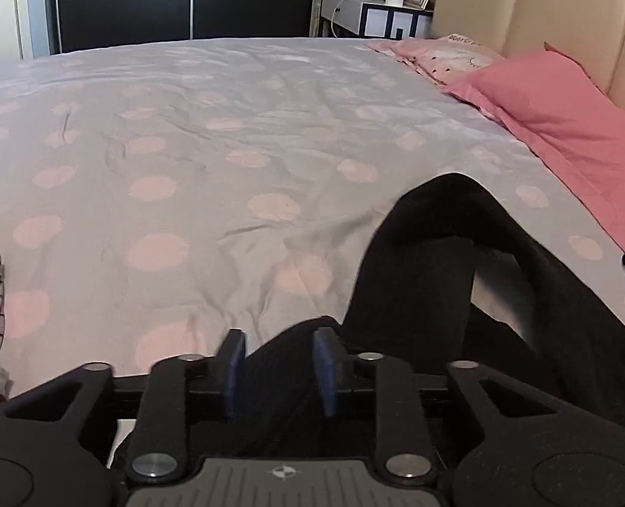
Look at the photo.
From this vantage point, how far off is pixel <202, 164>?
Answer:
Its depth is about 68 cm.
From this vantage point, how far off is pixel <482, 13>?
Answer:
Its depth is about 141 cm.
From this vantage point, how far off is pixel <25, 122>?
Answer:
Its depth is about 75 cm.
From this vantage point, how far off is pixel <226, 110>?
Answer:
Its depth is about 87 cm.
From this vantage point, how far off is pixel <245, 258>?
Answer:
Its depth is about 52 cm.
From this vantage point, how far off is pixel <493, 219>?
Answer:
Its depth is about 49 cm.
